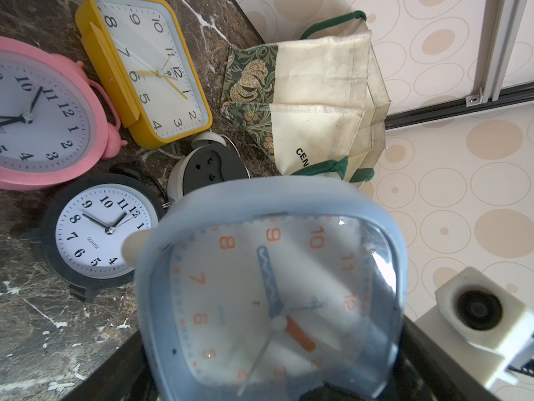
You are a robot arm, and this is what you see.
[request] The pink clock @ (37, 132) fixed: must the gripper move left to align with it? Answer yes or no.
[reply] Yes
[request] Robot gripper question: is the black round clock @ (106, 206) more than 450 mm from the fingertips in a straight line? Answer yes or no.
[reply] No
[request] Is the yellow clock @ (133, 42) to the left of the fingers? Answer yes or no.
[reply] Yes
